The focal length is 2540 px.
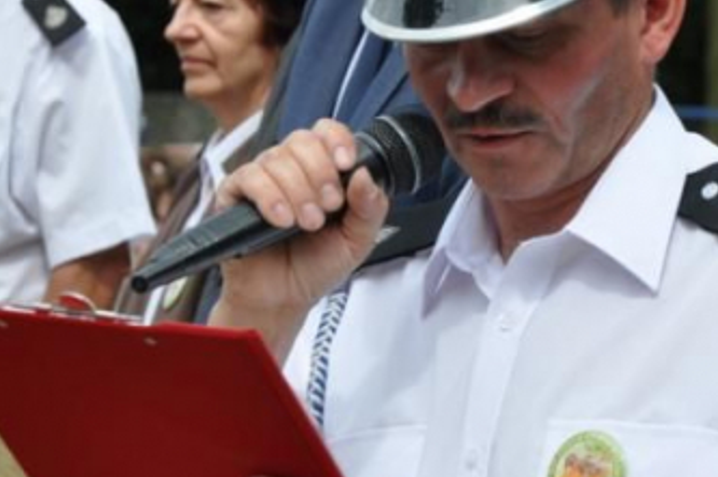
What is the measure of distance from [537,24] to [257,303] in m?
0.48

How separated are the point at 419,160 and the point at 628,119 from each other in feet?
0.65

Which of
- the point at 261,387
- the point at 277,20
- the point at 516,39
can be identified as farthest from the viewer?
the point at 277,20

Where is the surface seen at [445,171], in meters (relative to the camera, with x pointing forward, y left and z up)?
(2.76, -0.09, 0.07)

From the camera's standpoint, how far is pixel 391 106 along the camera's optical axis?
116 inches

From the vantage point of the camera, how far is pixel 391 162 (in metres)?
2.33

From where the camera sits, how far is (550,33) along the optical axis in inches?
86.2

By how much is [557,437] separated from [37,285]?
2.49m

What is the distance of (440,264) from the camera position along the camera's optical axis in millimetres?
2440

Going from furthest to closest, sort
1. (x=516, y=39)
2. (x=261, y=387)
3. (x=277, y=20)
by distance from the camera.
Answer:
(x=277, y=20) → (x=516, y=39) → (x=261, y=387)

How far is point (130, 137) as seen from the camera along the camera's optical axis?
4.64m

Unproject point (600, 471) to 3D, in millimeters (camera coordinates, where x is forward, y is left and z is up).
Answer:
(2209, -210, -203)

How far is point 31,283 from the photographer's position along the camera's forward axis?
4.60 metres

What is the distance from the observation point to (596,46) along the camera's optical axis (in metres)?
2.21

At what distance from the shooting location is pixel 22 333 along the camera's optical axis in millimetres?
2033

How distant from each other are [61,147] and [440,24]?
97.2 inches

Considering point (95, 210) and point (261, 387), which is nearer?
point (261, 387)

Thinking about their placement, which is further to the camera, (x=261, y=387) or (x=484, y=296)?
(x=484, y=296)

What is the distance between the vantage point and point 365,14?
7.59ft

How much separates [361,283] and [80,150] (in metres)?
2.11

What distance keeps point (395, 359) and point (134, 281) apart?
0.37 m

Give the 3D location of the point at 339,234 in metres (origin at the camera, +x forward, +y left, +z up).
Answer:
(2.38, 0.02, 0.00)

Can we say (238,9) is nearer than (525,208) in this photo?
No
